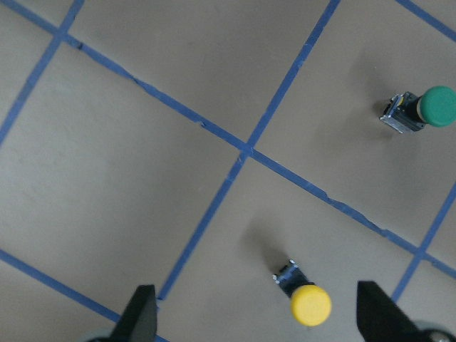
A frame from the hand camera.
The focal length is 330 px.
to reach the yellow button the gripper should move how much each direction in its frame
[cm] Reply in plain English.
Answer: That's 6.4cm to the right, 8.1cm down and 14.1cm forward.
